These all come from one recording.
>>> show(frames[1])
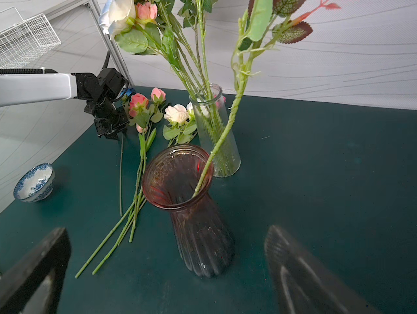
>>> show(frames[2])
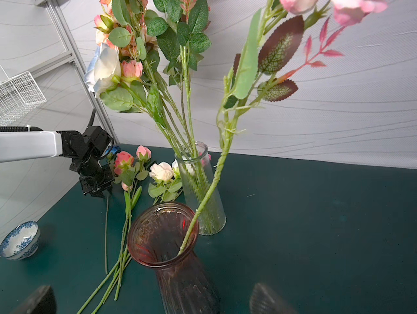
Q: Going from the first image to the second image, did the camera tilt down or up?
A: Up
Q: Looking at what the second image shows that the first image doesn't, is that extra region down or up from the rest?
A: Up
